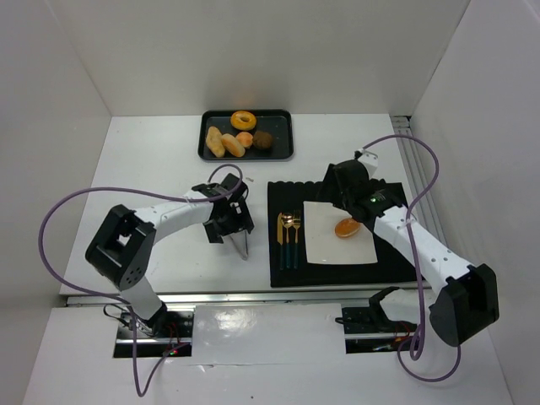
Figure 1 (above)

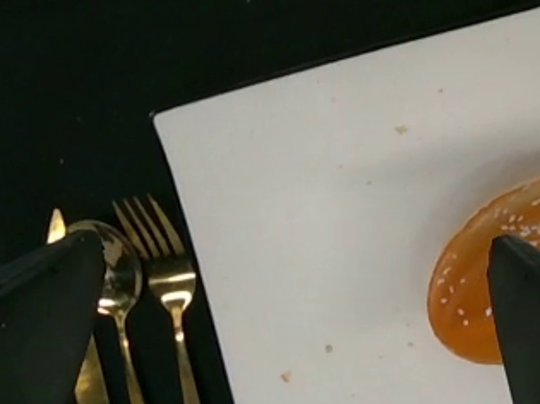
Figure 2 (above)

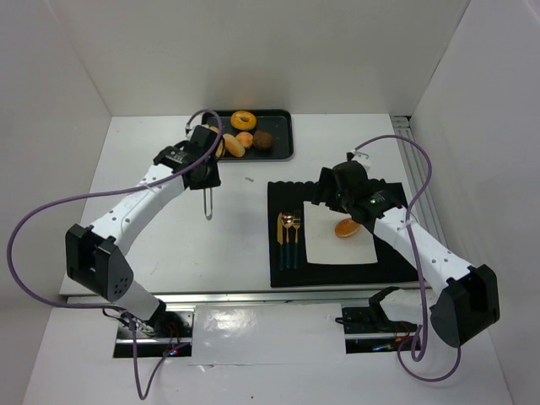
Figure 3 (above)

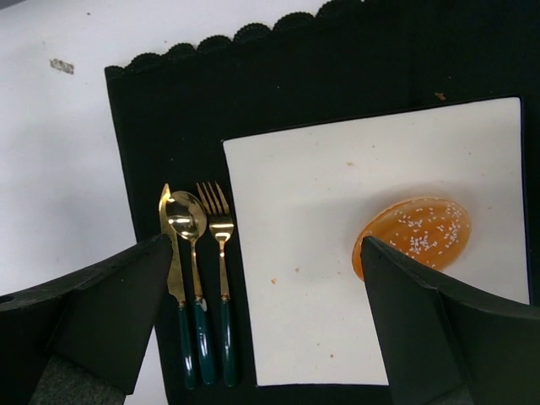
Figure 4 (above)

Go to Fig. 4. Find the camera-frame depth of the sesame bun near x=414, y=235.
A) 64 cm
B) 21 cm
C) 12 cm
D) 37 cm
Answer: B
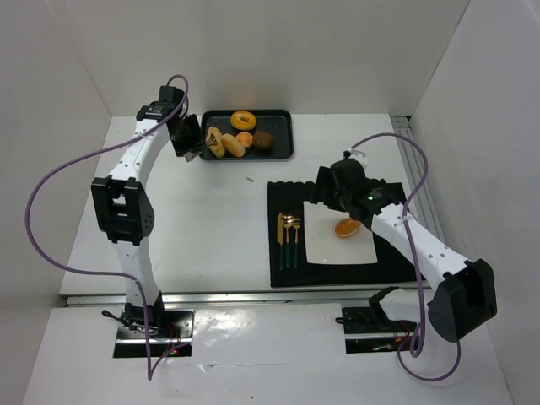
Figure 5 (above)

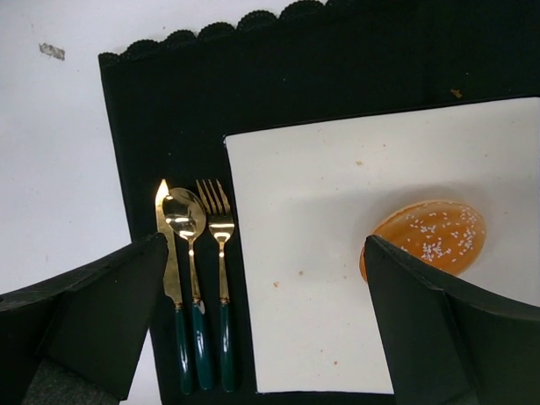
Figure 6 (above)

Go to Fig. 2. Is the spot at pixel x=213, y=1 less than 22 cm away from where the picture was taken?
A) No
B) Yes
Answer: A
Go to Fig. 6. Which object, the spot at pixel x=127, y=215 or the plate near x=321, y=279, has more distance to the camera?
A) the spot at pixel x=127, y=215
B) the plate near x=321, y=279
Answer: A
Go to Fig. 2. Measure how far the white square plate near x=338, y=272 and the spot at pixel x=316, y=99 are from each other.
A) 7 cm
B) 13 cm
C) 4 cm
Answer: A
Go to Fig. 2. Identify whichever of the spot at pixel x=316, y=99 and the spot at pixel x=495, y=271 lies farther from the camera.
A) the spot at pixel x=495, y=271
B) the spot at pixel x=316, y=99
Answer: B
